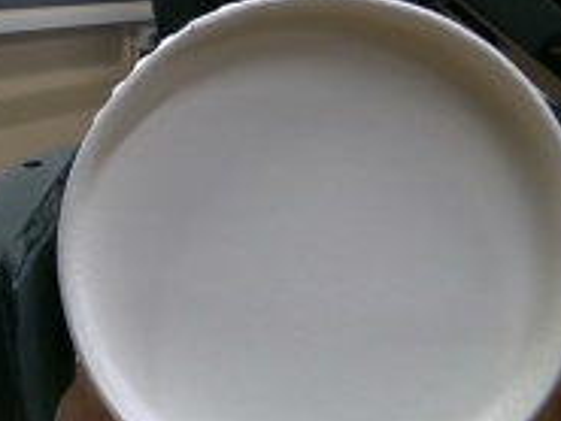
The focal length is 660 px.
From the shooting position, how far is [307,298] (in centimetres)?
8.6

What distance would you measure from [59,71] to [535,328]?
5.952 feet

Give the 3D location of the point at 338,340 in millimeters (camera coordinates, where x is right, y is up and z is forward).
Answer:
(7, -17, 86)

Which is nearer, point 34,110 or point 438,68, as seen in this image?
point 438,68

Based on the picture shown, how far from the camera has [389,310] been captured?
0.283ft

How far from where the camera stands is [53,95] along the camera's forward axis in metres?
1.740

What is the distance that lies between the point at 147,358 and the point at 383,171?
0.039m

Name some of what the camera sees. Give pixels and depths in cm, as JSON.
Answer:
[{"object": "cup", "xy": [325, 240], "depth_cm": 8.7}]

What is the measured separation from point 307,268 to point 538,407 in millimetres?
32

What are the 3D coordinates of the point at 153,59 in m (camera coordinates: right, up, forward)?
(-0.016, 0.019, 0.082)

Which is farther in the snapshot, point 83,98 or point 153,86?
point 83,98

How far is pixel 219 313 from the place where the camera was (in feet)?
0.279

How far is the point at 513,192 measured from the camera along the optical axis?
0.088 meters

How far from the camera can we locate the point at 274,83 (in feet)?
0.284

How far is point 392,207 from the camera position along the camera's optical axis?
88 mm

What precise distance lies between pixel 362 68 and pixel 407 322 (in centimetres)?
3.4

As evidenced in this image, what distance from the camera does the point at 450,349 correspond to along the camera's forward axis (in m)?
0.086
